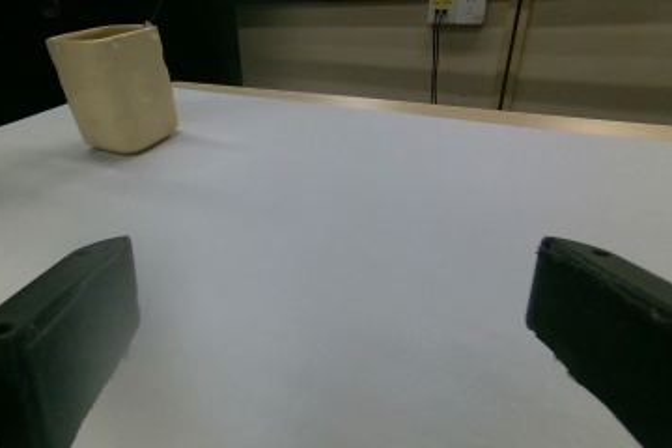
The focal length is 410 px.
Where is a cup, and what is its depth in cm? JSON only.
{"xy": [107, 58], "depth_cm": 35.2}
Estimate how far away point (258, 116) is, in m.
0.467
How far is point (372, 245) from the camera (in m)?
0.250
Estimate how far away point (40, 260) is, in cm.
26.9
